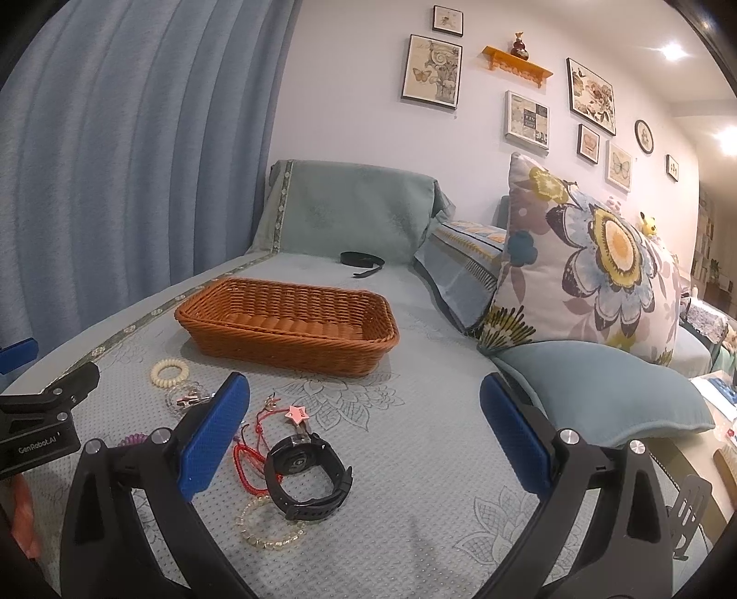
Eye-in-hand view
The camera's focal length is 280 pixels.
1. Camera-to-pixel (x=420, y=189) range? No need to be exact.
1227 millimeters
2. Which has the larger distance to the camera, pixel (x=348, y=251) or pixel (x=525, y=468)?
pixel (x=348, y=251)
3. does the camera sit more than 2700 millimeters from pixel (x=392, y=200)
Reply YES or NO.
NO
